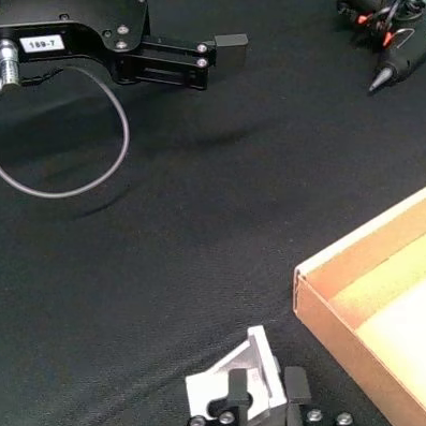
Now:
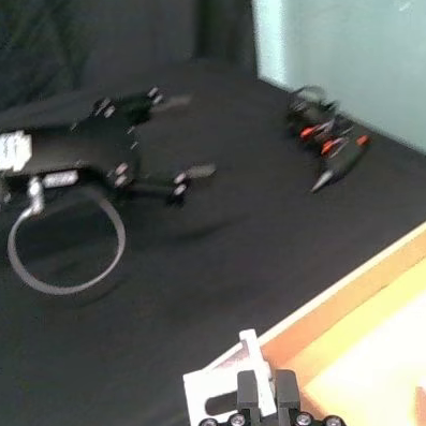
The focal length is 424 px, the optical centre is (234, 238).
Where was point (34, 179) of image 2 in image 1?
[6, 37]
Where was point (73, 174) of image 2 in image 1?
[60, 37]
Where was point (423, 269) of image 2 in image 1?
out of view
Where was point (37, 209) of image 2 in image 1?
[10, 81]
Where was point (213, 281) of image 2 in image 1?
[240, 194]
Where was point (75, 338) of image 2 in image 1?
[68, 255]
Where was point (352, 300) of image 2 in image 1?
[422, 225]
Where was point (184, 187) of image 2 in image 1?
[207, 61]
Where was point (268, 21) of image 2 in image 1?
out of view
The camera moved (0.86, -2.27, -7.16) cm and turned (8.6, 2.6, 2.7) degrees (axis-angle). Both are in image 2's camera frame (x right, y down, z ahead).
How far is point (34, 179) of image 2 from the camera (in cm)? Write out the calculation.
In image 1: (6, 37)
Lens distortion: small
Corrected for the turn = (6, 37) rotated by (-8.6, -2.6, -2.7) degrees = (-13, 117)
Parallax in y = 117 - 179 = -62 px
Pixels from centre = 117 - 238 = -121 px
Depth = (focal length × move down - pixels from centre × move ahead) / parallax = (424 × (-2.27) - (-121) × (-7.16)) / (-62) = (-962.48 - 866.36) / (-62) = -1828.84 / (-62) = 29.5 cm
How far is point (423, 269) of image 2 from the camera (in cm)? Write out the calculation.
In image 1: out of view, so can't triangulate
Depth ≈ 35.7 cm
